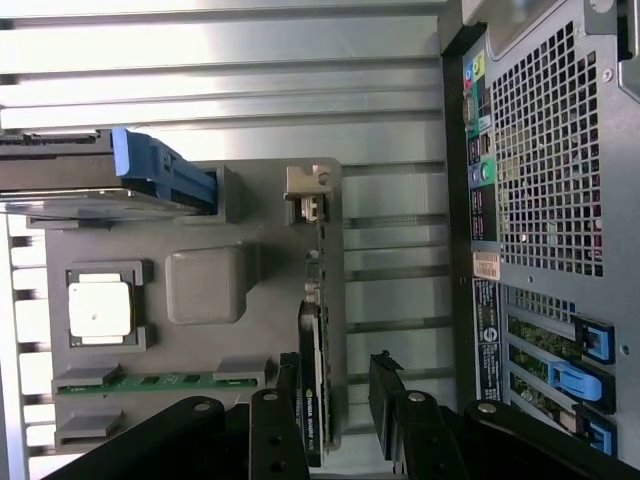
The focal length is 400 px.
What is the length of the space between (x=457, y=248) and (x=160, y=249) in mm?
217

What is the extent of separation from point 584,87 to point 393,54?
16.3 centimetres

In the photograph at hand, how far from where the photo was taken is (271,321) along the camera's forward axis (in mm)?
295

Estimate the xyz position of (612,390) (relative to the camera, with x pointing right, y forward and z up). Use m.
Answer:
(0.117, 0.155, -0.058)

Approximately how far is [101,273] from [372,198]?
0.203 metres

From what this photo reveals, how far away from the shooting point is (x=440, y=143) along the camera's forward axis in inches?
11.71

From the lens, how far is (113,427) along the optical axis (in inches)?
11.07

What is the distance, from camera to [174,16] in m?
0.292

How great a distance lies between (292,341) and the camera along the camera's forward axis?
29.6 centimetres

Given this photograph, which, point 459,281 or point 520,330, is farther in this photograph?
point 459,281

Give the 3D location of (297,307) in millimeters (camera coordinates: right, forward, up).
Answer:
(-16, 295, -47)

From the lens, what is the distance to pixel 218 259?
0.497 ft

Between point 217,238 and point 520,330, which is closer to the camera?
point 520,330

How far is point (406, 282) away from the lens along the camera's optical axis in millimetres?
301

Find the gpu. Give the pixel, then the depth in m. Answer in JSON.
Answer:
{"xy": [316, 345], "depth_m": 0.218}

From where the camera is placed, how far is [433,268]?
0.301 m

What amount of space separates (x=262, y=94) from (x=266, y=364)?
0.201 meters

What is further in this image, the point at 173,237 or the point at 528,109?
the point at 173,237
